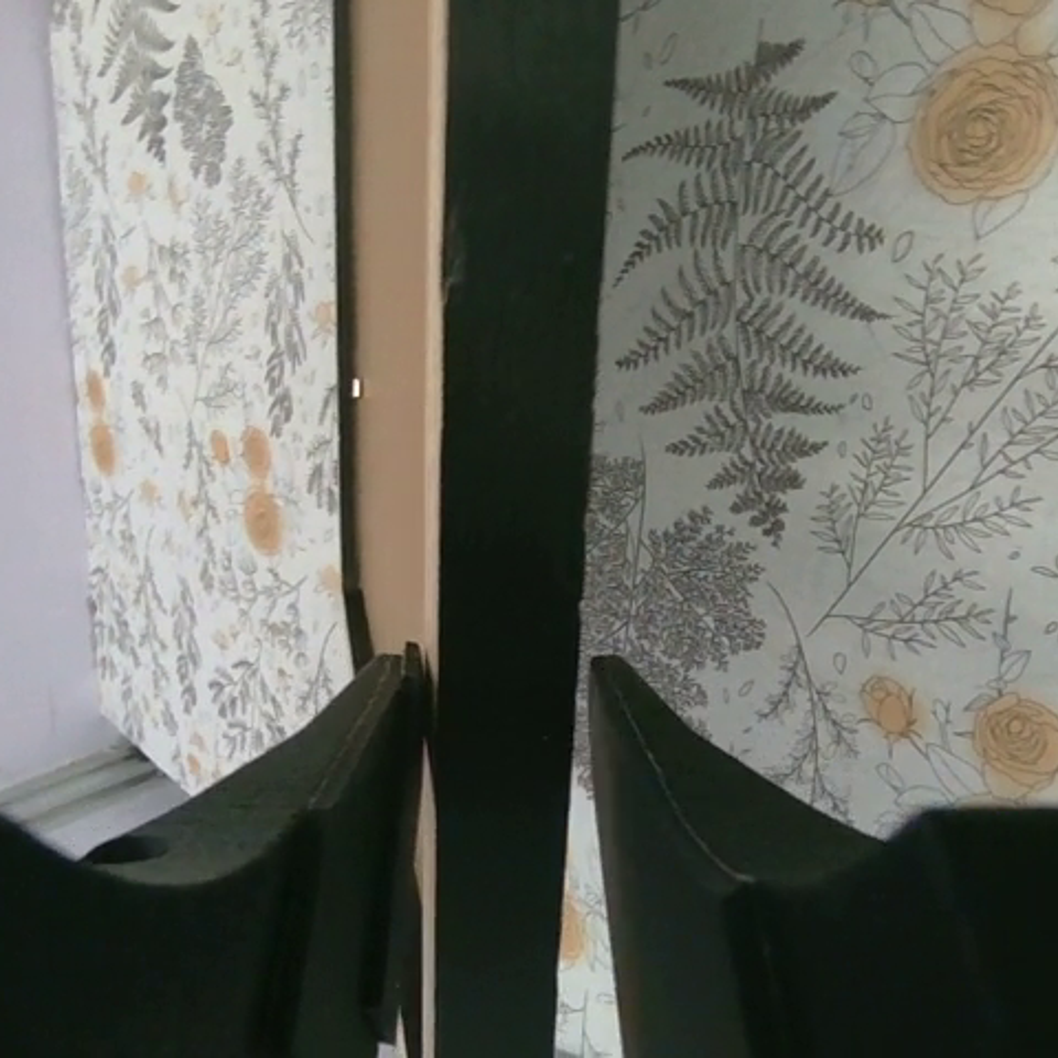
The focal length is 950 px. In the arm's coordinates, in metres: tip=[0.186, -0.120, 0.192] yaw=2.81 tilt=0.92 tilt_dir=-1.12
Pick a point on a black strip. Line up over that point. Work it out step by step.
Black strip: at (532, 45)
Where the gripper would land: (933, 480)
Offset right in the image ≈ 0.017 m (as if seen from straight overhead; perspective puts the point's pixel left of the landing spot)
Offset up in the image ≈ 0.084 m
Image right, in the arm's axes = (cos(yaw), sin(yaw)) = (cos(2.81), sin(2.81)) = (-0.946, 0.326)
Image up, in the arm's axes = (-sin(yaw), cos(yaw)) = (-0.326, -0.946)
Move = offset right · image right + offset up · image up = 0.017 · (-0.946, 0.326) + 0.084 · (-0.326, -0.946) = (-0.043, -0.074) m
Goal = tip + move = (0.186, -0.120) + (-0.043, -0.074) = (0.143, -0.194) m
Length of the move = √((-0.043)² + (-0.074)²) = 0.086 m
Already lined up (within 0.02 m)? 0.086 ≥ 0.02, so no
